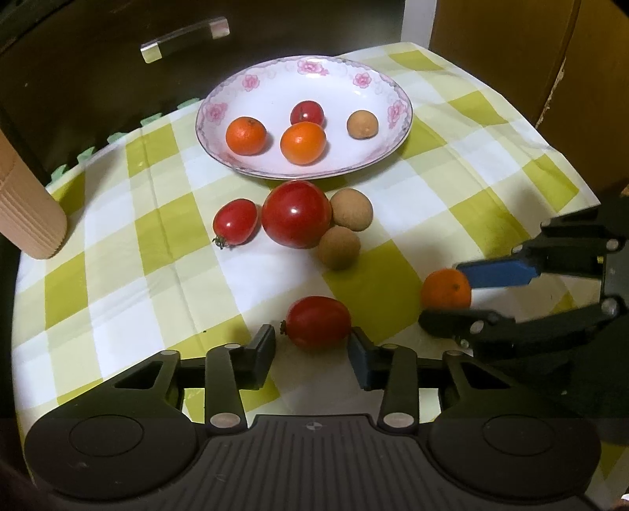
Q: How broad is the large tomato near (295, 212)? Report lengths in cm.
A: 3.9 centimeters.
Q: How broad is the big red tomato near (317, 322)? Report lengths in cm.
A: 3.4 centimeters.
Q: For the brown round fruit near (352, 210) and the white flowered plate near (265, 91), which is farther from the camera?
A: The white flowered plate.
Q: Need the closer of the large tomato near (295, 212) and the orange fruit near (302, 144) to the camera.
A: The large tomato.
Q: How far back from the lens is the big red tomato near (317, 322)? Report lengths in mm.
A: 139 millimeters.
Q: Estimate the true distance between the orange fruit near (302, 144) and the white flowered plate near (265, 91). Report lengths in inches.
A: 4.4 inches.
